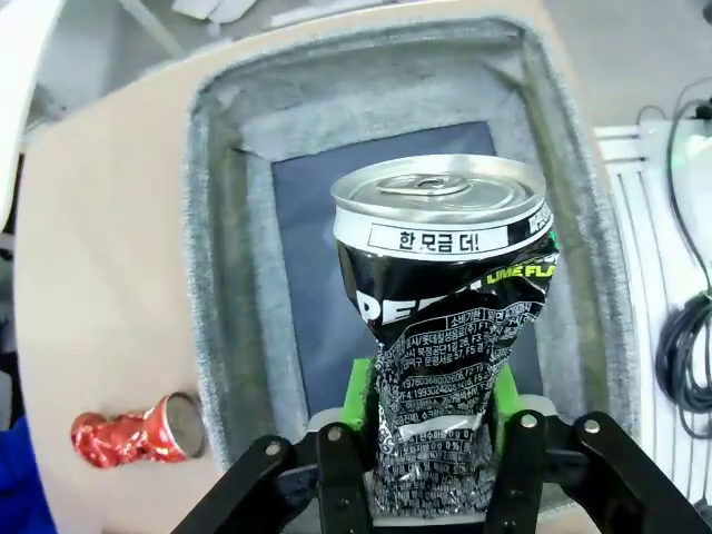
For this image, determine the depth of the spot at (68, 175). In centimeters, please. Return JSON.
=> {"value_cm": 35.0}
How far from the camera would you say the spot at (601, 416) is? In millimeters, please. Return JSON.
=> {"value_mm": 96}
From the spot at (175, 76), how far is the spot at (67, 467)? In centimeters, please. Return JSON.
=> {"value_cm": 42.1}
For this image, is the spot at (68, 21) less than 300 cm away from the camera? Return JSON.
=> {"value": true}
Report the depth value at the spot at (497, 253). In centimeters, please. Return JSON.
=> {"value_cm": 8.3}
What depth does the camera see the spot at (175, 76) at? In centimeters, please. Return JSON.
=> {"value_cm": 33.9}
